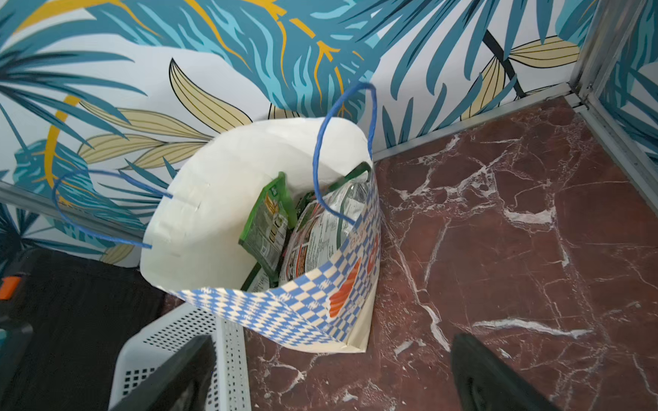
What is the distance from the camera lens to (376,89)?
0.460 metres

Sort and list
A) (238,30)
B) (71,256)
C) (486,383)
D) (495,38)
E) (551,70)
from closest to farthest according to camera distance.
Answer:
(486,383) < (238,30) < (495,38) < (551,70) < (71,256)

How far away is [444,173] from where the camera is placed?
0.483m

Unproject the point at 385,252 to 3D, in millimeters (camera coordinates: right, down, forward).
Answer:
(106, 80, 471)

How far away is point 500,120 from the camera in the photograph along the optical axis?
0.478 metres

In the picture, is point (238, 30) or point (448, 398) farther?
point (238, 30)

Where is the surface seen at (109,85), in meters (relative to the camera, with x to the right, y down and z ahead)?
(-0.370, -0.189, 0.424)

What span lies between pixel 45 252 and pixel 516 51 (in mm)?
926

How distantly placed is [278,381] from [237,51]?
530 millimetres

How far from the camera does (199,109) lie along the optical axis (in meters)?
0.473

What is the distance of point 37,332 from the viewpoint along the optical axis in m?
0.458

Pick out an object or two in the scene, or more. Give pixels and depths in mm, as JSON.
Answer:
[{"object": "white perforated basket", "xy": [232, 371], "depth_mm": 453}]

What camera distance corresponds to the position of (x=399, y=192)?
0.508 metres

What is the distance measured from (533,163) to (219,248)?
1.793 feet

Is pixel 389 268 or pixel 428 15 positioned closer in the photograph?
pixel 428 15

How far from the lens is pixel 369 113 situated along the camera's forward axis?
0.508 m

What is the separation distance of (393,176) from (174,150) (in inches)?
18.90

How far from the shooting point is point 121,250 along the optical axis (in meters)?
0.810
